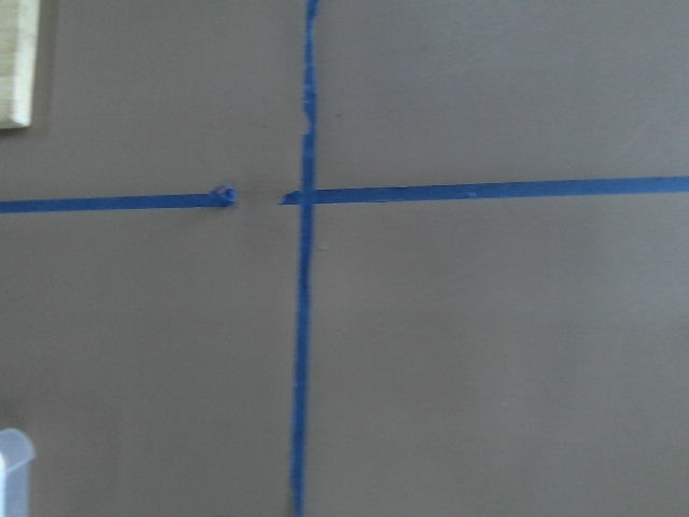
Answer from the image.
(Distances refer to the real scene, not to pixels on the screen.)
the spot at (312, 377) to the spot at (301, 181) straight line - 5.4 in
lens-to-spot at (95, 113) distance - 15.1 in
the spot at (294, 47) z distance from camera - 14.2 in
